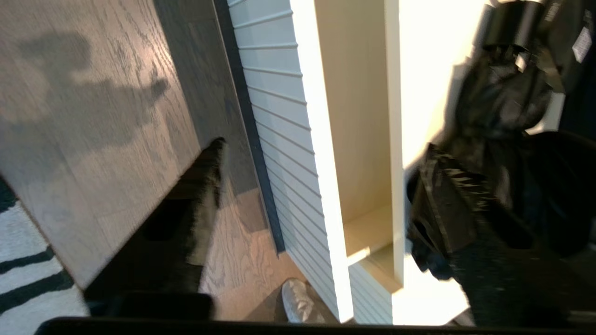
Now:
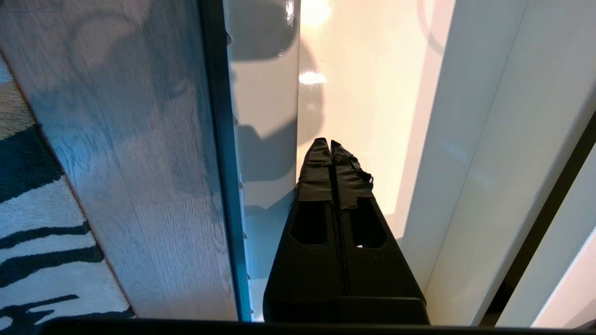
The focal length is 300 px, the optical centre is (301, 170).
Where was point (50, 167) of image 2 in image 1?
[3, 194]
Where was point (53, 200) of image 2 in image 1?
[10, 229]
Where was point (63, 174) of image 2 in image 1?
[18, 199]
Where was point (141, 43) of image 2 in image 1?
[77, 59]
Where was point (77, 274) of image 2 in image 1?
[48, 308]
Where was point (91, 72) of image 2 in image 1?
[34, 93]
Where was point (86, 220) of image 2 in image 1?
[49, 245]
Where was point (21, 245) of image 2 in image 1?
out of view
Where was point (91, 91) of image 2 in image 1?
[37, 111]
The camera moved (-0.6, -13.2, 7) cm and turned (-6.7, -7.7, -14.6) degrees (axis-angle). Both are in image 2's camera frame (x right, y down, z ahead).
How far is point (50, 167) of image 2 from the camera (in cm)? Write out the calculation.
Match in image 1: (3, 194)
Lens distortion: small
With the camera's turn undone = (3, 194) rotated by (6.7, 7.7, 14.6) degrees = (78, 95)
Shift in y = 95 - 167 = -72 px
Pixels from centre = 95 - 170 = -75 px
Depth = (focal length * move down - pixels from centre * move ahead) / shift = (300 * (-13.2) - (-75) * 7) / (-72) = (-3960 - (-525)) / (-72) = -3435 / (-72) = 47.7 cm
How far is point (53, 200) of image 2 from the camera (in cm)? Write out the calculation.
Match in image 1: (10, 229)
Lens distortion: small
With the camera's turn undone = (10, 229) rotated by (6.7, 7.7, 14.6) degrees = (79, 127)
Shift in y = 127 - 200 = -73 px
Pixels from centre = 127 - 170 = -43 px
Depth = (focal length * move down - pixels from centre * move ahead) / shift = (300 * (-13.2) - (-43) * 7) / (-73) = (-3960 - (-301)) / (-73) = -3659 / (-73) = 50.1 cm
